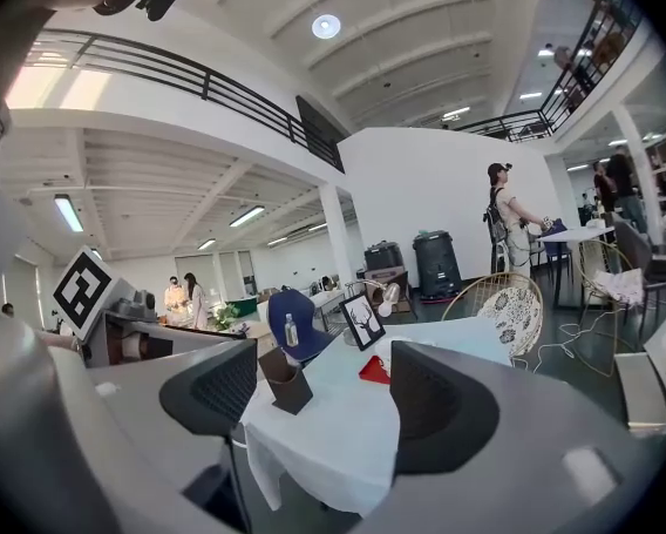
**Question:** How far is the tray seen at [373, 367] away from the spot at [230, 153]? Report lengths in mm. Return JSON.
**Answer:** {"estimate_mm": 2169}

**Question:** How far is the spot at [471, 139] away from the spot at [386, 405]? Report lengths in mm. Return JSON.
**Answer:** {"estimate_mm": 3926}

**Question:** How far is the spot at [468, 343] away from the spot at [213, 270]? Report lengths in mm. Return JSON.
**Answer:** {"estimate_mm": 6257}

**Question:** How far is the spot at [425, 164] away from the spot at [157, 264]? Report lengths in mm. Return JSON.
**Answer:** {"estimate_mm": 7250}

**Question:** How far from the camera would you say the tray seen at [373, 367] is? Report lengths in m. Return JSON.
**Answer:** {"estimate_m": 0.51}

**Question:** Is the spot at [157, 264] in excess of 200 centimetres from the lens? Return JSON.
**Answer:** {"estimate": true}

